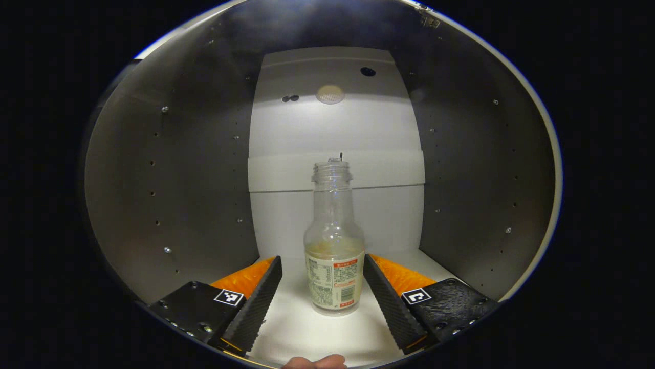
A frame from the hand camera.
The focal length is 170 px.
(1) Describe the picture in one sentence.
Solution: A clear, open-topped bottle with a printed label stands on a white surface between two black and orange gripper jaws, with dark walls on either side and fingertips at the bottom edge.
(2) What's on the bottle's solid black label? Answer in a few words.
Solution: The label isn't black; it's mostly whitish.
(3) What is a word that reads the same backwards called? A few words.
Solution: A palindrome
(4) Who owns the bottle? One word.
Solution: Unknown
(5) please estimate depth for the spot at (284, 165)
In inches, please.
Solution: around 10.8 in
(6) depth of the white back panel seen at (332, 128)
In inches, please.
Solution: around 10.8 in
